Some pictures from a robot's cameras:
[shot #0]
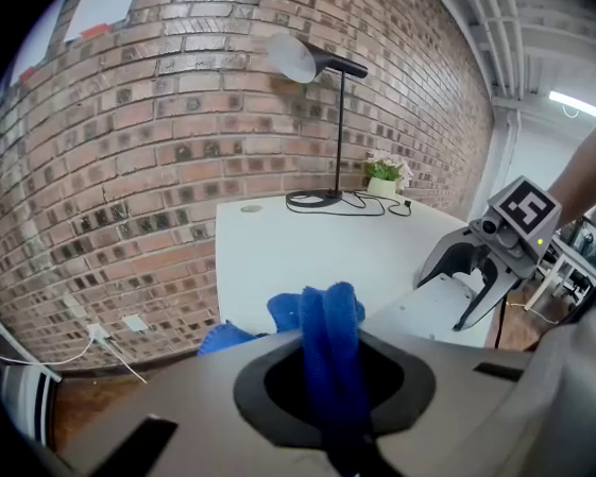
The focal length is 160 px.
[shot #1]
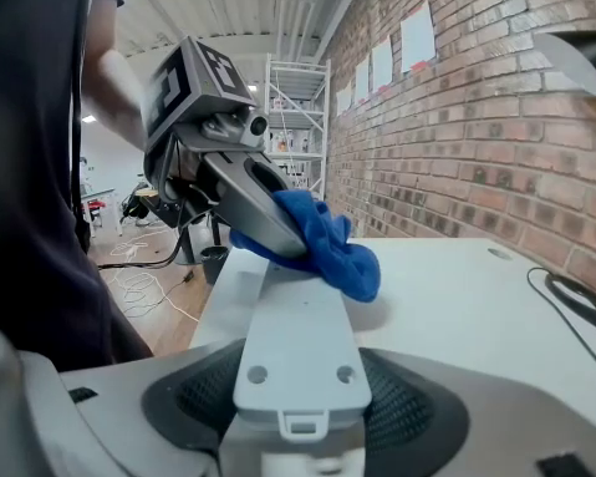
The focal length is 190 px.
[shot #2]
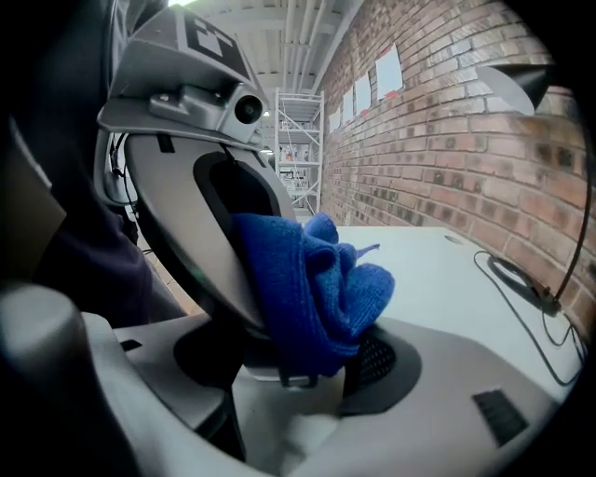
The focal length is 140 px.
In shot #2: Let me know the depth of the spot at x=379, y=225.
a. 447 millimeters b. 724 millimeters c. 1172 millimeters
b
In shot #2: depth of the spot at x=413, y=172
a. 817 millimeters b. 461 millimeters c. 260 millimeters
b
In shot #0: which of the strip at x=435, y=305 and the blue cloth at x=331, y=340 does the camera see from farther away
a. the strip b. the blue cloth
a
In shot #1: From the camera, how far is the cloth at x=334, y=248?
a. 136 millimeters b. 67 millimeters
a
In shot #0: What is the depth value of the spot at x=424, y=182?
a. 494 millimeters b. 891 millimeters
b
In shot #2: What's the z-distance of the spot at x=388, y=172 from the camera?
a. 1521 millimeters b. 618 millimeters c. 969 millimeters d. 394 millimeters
b
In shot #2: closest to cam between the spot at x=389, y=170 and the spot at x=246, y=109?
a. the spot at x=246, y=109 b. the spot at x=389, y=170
a
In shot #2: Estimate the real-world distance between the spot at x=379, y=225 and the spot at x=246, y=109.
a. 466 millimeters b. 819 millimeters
b
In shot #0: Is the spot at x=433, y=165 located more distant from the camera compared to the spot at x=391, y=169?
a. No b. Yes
b
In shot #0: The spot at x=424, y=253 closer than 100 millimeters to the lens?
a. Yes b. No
b
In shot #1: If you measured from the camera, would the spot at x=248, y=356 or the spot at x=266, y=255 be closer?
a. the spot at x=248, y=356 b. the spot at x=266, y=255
a
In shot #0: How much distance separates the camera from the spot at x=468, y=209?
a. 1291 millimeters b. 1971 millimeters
b
